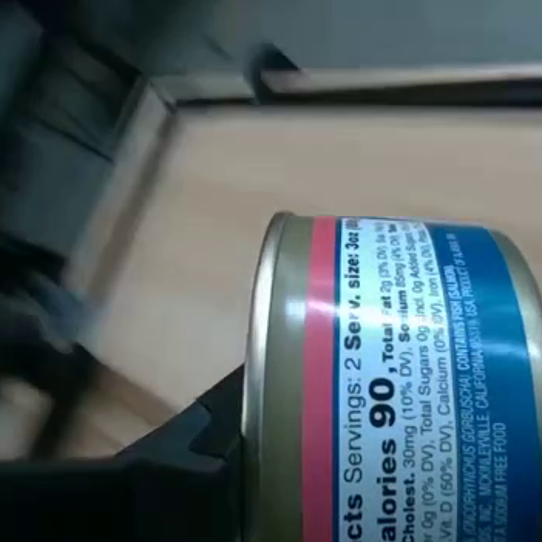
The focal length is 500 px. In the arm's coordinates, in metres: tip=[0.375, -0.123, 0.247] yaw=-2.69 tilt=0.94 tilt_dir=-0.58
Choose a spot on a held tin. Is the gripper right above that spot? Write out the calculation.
Held tin: pixel (405, 380)
Going straight down, the gripper lands at: (392, 358)
Error right in the picture ≈ 0.021 m
Error up in the picture ≈ -0.012 m
Picture right, in the arm's axes = (cos(yaw), sin(yaw)) = (cos(-2.69), sin(-2.69)) = (-0.900, -0.436)
Picture up, in the arm's axes = (-sin(yaw), cos(yaw)) = (0.436, -0.900)
Move = error right × picture right + error up × picture up = 0.021 × (-0.900, -0.436) + (-0.012) × (0.436, -0.900) = (-0.024, 0.002) m
New position = tip + move = (0.375, -0.123) + (-0.024, 0.002) = (0.351, -0.121) m
Length of the move = √((-0.024)² + 0.002²) = 0.024 m
Lined up (within 0.02 m)? 0.024 ≥ 0.02, so no
